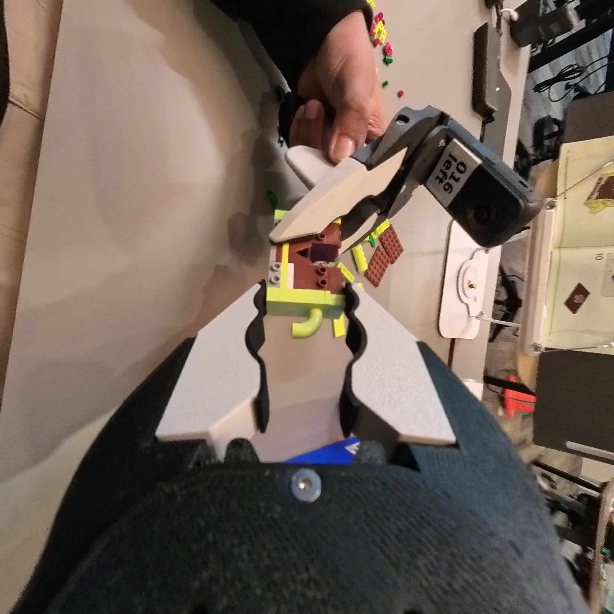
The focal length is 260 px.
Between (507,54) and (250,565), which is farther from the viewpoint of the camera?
(507,54)

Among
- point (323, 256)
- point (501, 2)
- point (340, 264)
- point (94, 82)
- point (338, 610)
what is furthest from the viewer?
point (501, 2)

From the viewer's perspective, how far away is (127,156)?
19.4cm

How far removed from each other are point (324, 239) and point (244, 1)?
21.1cm

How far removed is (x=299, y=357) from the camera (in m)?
0.299

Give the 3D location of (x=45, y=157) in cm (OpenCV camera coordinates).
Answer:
(-17.2, -9.9, 17.0)

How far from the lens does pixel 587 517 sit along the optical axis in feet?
8.656

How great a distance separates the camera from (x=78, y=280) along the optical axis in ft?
0.603

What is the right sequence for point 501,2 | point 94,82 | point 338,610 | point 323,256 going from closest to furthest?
point 338,610
point 323,256
point 94,82
point 501,2

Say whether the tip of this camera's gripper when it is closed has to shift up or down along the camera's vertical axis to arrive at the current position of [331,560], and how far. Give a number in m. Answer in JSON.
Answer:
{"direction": "down", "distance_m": 0.055}

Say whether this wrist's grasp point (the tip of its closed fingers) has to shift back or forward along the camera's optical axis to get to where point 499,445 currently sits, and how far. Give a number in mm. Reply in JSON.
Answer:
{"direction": "back", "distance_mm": 92}

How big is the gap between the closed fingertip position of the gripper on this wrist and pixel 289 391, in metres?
0.182

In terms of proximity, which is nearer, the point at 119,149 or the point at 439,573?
the point at 439,573

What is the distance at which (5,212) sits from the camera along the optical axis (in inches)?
6.70

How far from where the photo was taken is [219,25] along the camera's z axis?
22.4 cm

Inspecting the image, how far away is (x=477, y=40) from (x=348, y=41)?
49.7 cm

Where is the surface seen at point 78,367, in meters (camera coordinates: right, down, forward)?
(-0.166, 0.044, 0.187)

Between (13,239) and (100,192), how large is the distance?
0.062 metres

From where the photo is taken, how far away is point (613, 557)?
2.528 metres

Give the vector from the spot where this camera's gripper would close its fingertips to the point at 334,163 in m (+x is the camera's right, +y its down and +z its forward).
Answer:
(0.017, -0.076, 0.010)

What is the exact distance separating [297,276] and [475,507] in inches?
4.26

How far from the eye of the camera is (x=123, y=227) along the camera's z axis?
19.6 cm

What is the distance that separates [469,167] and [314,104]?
4.78 inches

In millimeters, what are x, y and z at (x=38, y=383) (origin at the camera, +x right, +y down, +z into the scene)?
(-183, 52, 176)

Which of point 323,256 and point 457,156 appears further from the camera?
point 457,156

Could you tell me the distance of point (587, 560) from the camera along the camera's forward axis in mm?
2629

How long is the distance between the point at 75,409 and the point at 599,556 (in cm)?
438.0
